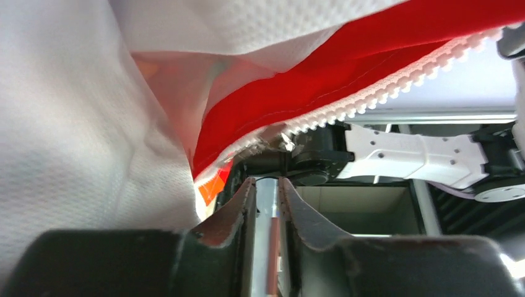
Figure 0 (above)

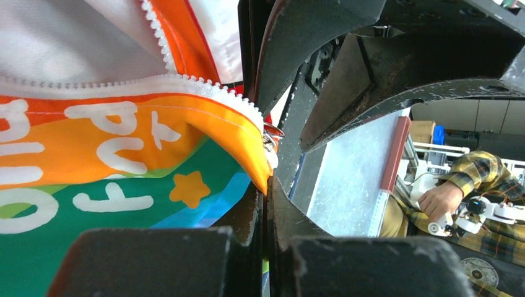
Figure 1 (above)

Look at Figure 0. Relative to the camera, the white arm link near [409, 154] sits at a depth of 35.7 cm.
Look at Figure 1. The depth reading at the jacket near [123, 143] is 14.0 cm.
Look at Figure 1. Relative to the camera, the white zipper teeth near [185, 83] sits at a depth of 11.3 cm.
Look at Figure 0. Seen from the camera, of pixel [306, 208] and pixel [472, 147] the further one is pixel [472, 147].
